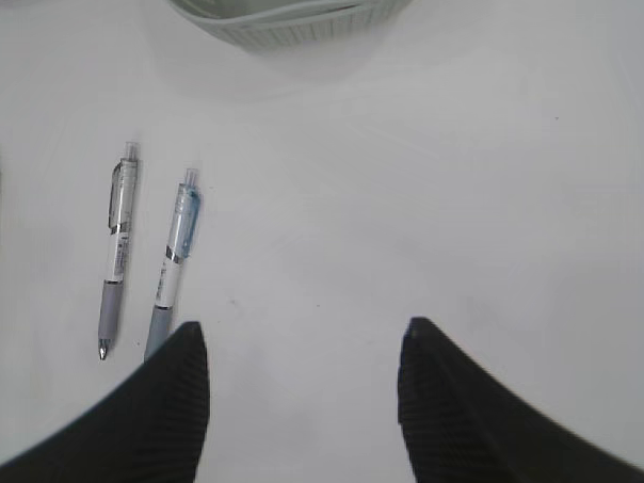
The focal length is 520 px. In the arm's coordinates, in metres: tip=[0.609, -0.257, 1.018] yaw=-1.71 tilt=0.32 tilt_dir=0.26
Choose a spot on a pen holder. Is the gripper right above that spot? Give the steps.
Pen holder: pixel (250, 18)
Spot straight below the gripper: (338, 218)
Offset right in the image ~ -0.039 m
Offset up in the image ~ 0.106 m
Image right, in the arm's axes = (cos(yaw), sin(yaw)) = (cos(-1.71), sin(-1.71)) = (-0.139, -0.990)
Image up, in the arm's axes = (-sin(yaw), cos(yaw)) = (0.990, -0.139)
Move = offset right * image right + offset up * image up = -0.039 * (-0.139, -0.990) + 0.106 * (0.990, -0.139) = (0.110, 0.024) m
Goal = tip + move = (0.609, -0.257) + (0.110, 0.024) = (0.719, -0.233) m
Length of the move = sqrt(0.110**2 + 0.024**2) = 0.113 m
Lined up (within 0.02 m)? 0.113 >= 0.02, so no
